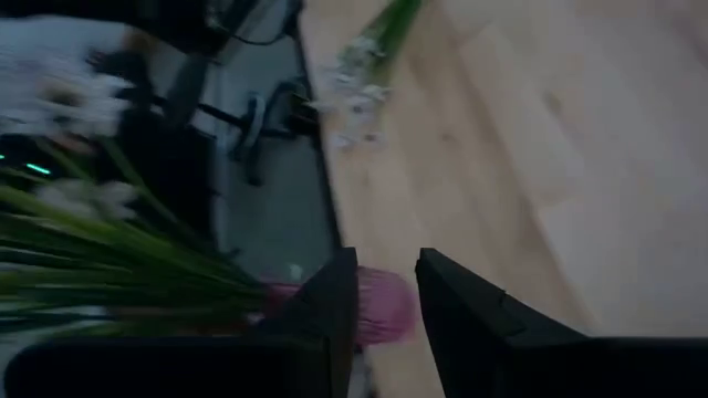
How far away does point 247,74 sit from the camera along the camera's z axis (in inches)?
98.00

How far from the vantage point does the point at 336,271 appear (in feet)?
0.28

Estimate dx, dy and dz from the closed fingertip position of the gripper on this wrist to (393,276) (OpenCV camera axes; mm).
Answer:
(24, 54, 231)

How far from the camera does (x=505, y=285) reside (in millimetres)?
282

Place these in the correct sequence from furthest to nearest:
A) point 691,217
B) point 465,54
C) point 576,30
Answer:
1. point 465,54
2. point 576,30
3. point 691,217

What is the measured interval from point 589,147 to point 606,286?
0.10 m

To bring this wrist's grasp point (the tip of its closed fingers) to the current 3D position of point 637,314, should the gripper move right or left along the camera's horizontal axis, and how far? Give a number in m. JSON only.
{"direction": "right", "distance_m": 0.165}

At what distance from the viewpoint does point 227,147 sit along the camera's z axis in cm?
240.9

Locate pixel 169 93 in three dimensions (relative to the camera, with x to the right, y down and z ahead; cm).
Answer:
(-103.6, -59.3, 197.5)

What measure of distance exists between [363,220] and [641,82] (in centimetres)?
26.9

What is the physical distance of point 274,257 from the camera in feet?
5.91

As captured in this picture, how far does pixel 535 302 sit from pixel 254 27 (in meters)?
0.78

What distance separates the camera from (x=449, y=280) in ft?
0.26

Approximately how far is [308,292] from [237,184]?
231.0cm

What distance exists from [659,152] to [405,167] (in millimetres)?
208

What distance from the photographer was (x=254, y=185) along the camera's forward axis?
6.915 ft

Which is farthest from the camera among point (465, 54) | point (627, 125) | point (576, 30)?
point (465, 54)

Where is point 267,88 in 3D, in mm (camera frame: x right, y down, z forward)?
(-558, -694, 2228)

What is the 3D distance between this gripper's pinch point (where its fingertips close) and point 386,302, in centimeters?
20.9

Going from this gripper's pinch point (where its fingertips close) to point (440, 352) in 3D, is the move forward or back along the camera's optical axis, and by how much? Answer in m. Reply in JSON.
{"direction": "back", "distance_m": 0.024}

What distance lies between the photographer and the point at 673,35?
0.24 metres

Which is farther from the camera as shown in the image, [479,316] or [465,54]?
[465,54]

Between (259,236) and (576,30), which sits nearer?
(576,30)

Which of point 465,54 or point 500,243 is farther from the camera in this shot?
point 465,54

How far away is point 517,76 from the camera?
316 mm

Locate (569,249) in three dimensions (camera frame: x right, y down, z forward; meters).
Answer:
(0.153, 0.035, 0.257)

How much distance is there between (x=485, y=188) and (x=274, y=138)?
1.90 m
